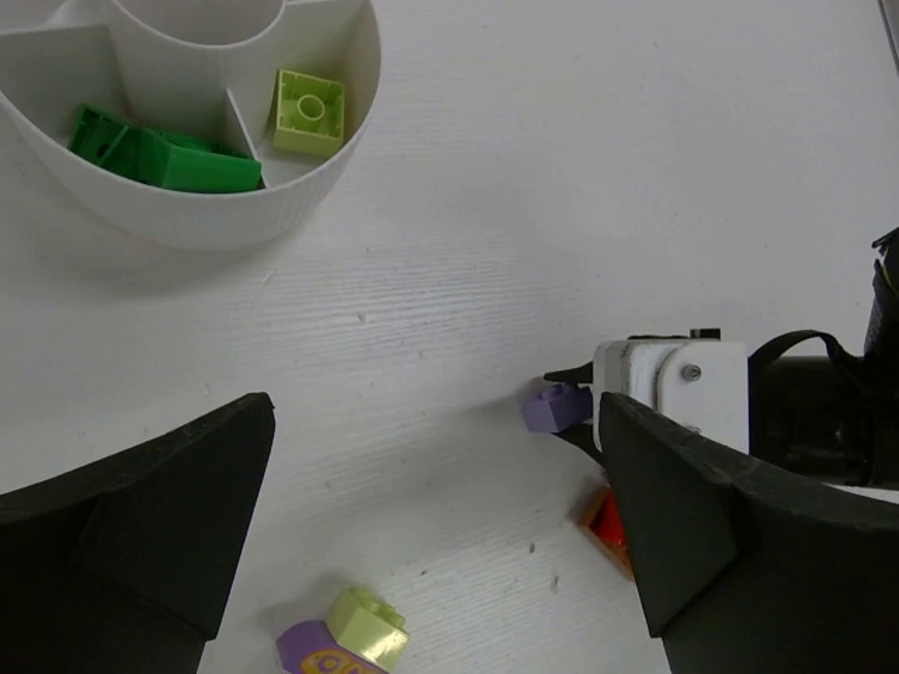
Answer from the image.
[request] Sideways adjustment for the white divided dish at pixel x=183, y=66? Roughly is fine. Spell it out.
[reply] Left nine centimetres
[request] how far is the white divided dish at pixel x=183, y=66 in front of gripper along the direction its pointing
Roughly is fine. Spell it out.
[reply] Twelve centimetres
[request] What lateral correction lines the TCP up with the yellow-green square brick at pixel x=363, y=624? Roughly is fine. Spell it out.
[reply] Left four centimetres
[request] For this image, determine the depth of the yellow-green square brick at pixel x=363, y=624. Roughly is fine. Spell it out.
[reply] Twenty-six centimetres
